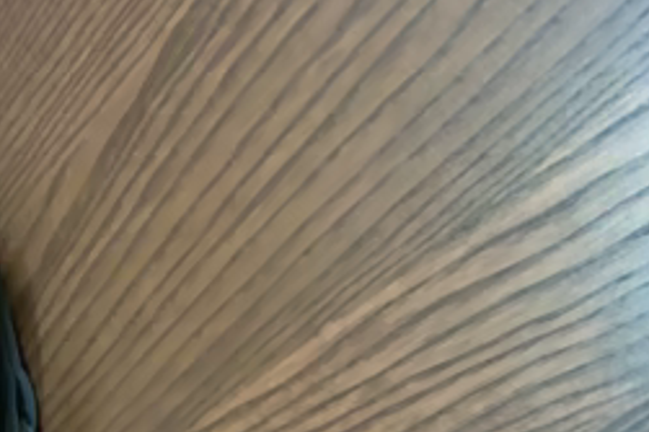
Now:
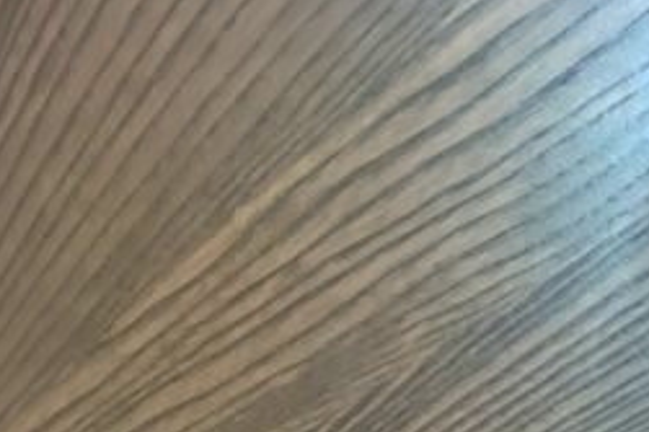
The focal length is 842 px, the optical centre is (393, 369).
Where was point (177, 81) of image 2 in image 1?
[278, 204]
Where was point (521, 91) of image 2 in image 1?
[606, 237]
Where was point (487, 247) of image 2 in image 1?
[566, 377]
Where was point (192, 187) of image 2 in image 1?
[285, 300]
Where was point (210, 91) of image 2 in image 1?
[309, 215]
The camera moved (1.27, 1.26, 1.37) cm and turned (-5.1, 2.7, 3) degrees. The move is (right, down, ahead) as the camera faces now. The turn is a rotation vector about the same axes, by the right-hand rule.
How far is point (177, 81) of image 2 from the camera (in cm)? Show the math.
In image 1: (278, 204)
Lens distortion: small
Corrected for the turn = (278, 204) rotated by (5.1, -2.7, -3) degrees = (224, 131)
Parallax in y = 131 - 81 = 50 px
Pixels from centre = 131 - 369 = -238 px
Depth = (focal length · move down - pixels from centre · move ahead) / parallax = (842 · 1.26 - (-238) · 1.37) / 50 = (1060.92 - (-326.06)) / 50 = 1386.98 / 50 = 27.7 cm
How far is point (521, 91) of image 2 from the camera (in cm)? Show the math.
In image 1: (606, 237)
Lens distortion: small
Corrected for the turn = (606, 237) rotated by (5.1, -2.7, -3) degrees = (559, 151)
Parallax in y = 151 - 91 = 60 px
Pixels from centre = 151 - 369 = -218 px
Depth = (focal length · move down - pixels from centre · move ahead) / parallax = (842 · 1.26 - (-218) · 1.37) / 60 = (1060.92 - (-298.66)) / 60 = 1359.58 / 60 = 22.7 cm
